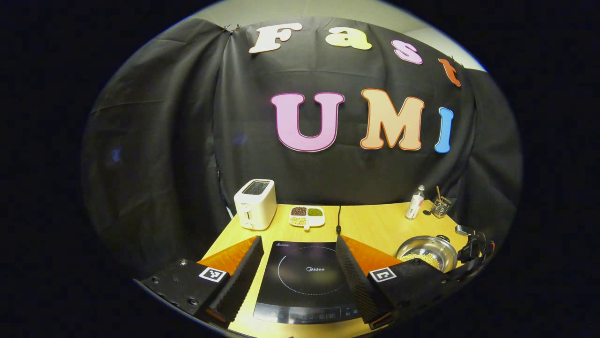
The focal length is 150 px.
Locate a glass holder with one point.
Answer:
(440, 206)

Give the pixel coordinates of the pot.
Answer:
(425,249)

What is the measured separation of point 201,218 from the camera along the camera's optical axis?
66.2cm

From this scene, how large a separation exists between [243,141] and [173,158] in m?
0.360

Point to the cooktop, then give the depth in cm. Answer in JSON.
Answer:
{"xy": [304, 277], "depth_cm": 28.9}

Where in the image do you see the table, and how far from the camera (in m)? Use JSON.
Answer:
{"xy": [375, 225], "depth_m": 0.536}

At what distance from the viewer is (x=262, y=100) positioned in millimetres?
606

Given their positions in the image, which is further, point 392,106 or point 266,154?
point 266,154

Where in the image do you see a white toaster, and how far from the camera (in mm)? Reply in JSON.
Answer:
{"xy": [255, 204], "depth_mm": 504}

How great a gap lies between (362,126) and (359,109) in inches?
3.37

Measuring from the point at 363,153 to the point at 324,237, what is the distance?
16.68 inches

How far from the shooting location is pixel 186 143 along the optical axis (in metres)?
0.544

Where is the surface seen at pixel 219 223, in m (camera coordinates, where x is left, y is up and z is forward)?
(0.503, -0.368, 0.785)

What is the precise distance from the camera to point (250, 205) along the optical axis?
50.5 centimetres

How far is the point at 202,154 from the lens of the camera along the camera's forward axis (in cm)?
65.6

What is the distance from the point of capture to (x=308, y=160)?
66.5 centimetres

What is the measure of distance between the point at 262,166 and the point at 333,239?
0.487m

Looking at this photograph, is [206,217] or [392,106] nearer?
[392,106]

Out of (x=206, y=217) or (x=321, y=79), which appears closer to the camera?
(x=321, y=79)

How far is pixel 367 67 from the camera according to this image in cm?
46.3

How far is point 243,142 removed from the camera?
68.4 cm

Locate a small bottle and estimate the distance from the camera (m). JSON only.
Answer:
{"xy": [415, 203], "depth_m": 0.496}

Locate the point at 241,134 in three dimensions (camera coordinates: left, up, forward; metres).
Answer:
(0.285, 0.205, 0.673)
